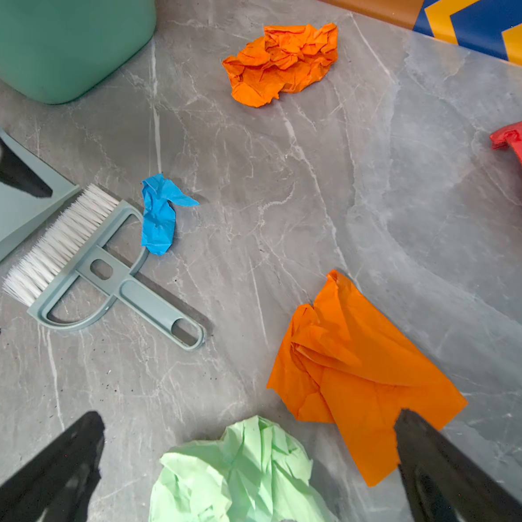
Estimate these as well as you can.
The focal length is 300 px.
1. Is it untrue that the flat orange scrap located at (353,371) is not left of the crumpled green scrap located at (248,473)?
no
2. If the photo were cut vertically halfway between the crumpled green scrap located at (248,473) and the flat orange scrap located at (353,371), would the crumpled green scrap located at (248,473) be on the right or left piece?
left
